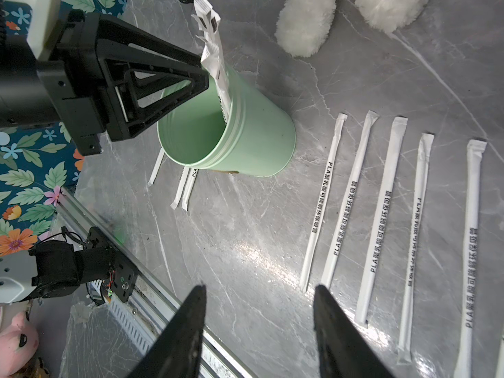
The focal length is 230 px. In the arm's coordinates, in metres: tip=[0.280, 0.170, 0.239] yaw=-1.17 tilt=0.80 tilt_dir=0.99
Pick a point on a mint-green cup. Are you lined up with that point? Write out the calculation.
Mint-green cup: at (249, 147)
Spot straight below the gripper: (342, 241)
Offset right in the picture: about -0.069 m
Offset up in the picture: about 0.096 m
Picture right, in the arm's axes = (cos(yaw), sin(yaw)) = (cos(-1.17), sin(-1.17)) = (0.390, -0.921)
Picture up, in the arm's axes = (-sin(yaw), cos(yaw)) = (0.921, 0.390)
Move = offset right * picture right + offset up * picture up = -0.069 * (0.390, -0.921) + 0.096 * (0.921, 0.390) = (0.062, 0.101) m
New position = tip + move = (0.280, 0.170) + (0.062, 0.101) = (0.342, 0.271) m
Length of the move = sqrt(0.062^2 + 0.101^2) = 0.119 m
Lined up (within 0.02 m)? 0.119 >= 0.02, so no
